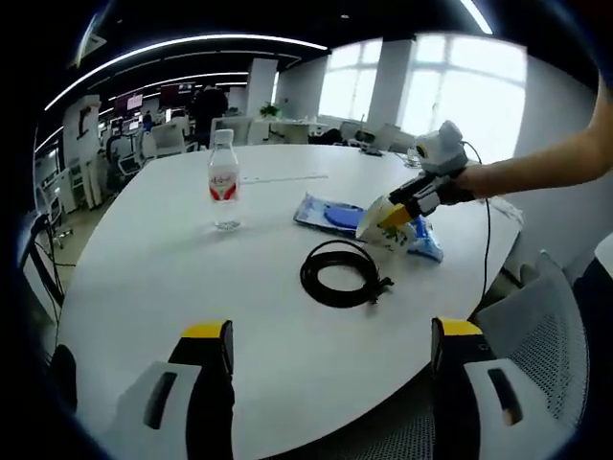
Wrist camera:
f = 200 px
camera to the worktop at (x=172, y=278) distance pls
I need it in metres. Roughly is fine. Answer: about 0.23 metres
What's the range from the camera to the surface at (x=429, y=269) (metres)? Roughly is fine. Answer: about 0.33 metres
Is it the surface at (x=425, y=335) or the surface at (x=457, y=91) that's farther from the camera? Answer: the surface at (x=457, y=91)
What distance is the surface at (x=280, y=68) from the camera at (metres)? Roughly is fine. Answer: about 4.60 metres
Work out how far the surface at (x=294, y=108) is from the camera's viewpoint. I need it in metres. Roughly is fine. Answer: about 4.88 metres
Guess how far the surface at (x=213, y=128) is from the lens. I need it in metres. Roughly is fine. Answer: about 1.49 metres
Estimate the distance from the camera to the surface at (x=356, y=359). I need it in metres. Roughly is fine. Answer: about 0.19 metres
